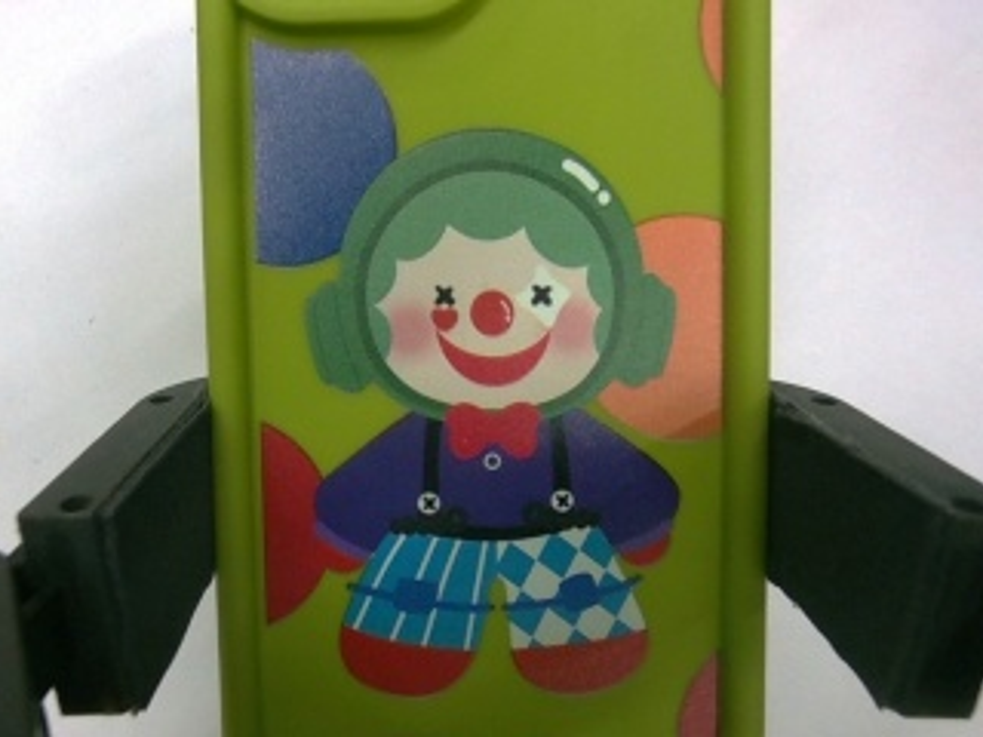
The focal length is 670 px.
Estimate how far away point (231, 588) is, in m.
0.084
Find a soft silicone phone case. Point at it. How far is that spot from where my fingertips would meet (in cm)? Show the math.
Where the fingertips would meet: pixel (484, 413), depth ~ 11.4 cm
Soft silicone phone case: pixel (486, 158), depth ~ 8.1 cm
Ahead = object depth - fingertip depth = 8.1 - 11.4 = -3.3 cm
Right of the fingertips ~ -0.2 cm
Down from the fingertips ~ -3.3 cm
Total distance = sqrt(ahead**2 + right**2 + down**2) = sqrt((-3.3)**2 + (-0.2)**2 + (-3.3)**2) = 4.7 cm
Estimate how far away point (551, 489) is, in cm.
8.4
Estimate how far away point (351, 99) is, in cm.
8.1
